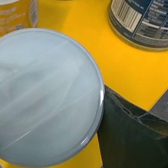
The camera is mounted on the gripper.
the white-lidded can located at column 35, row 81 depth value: 11.9 centimetres
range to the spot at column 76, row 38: 24.9 centimetres
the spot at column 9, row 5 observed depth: 17.8 centimetres
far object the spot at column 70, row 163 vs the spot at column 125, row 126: The spot at column 70, row 163
